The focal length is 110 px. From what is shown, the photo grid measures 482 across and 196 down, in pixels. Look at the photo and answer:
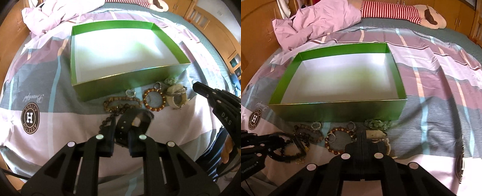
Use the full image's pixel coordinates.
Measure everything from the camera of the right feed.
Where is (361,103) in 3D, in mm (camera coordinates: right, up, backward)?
(0, -9, -173)

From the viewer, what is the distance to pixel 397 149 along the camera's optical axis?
0.605ft

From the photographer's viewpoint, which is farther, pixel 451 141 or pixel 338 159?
pixel 451 141

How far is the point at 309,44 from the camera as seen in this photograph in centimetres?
45.4

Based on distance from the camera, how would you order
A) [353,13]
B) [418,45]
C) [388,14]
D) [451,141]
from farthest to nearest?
[388,14]
[353,13]
[418,45]
[451,141]

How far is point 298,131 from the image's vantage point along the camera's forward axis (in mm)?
216

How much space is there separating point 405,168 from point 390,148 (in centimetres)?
11.4

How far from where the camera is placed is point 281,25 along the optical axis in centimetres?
41.4

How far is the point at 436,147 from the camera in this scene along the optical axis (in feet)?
0.536

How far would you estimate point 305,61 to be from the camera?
1.064ft

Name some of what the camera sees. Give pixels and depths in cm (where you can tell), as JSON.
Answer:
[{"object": "cream-coloured bangle", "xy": [378, 134]}, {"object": "striped plush toy", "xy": [400, 12], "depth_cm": 71.1}, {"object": "crumpled lilac quilt", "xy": [319, 21], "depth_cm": 50.0}]

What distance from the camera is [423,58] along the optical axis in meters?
0.360

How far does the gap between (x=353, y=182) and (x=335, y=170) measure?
13.2cm

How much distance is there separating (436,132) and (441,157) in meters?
0.058

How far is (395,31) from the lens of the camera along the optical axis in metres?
0.521

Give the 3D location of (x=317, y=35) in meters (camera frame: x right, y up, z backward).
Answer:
(-0.235, 0.339, -0.503)

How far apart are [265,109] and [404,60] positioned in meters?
0.487

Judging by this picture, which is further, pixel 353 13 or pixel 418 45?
pixel 353 13
